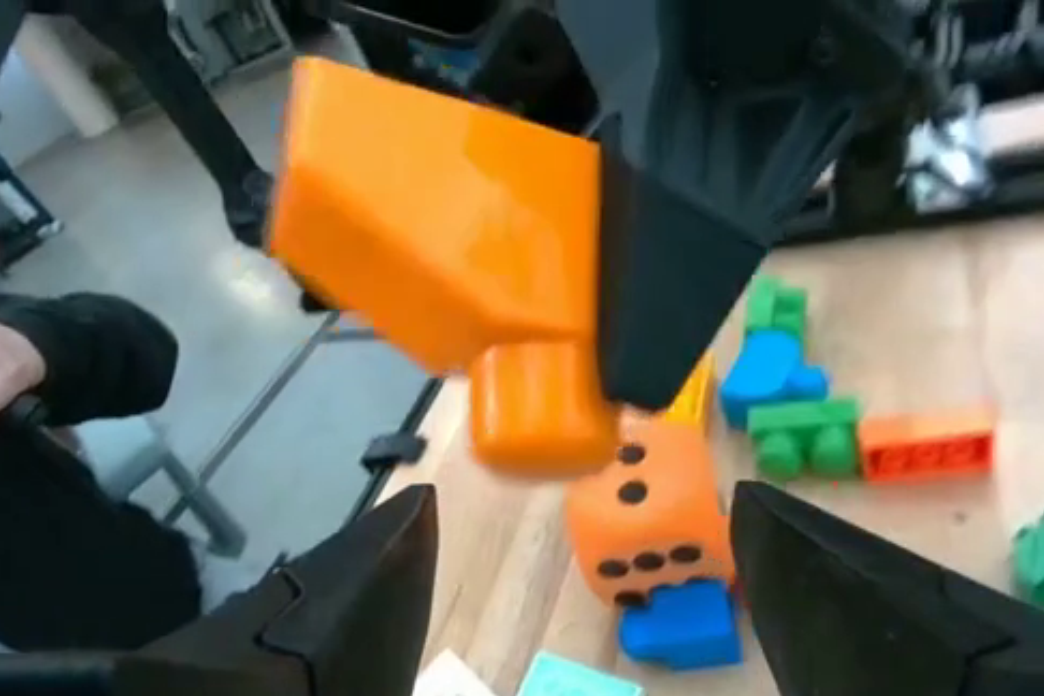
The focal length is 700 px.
**Question:** Before I do anything, I need to know how wide the blue block at pixel 679,632 is. Use m. Number only.
**Answer:** 0.041

**Question:** How much does the blue block at pixel 679,632 measure along its longest side, in m? Number only.
**Answer:** 0.060

**Question:** what is distance of the orange wedge-shaped block at pixel 437,194 to the camera
Use m. Number only.
**Answer:** 0.100

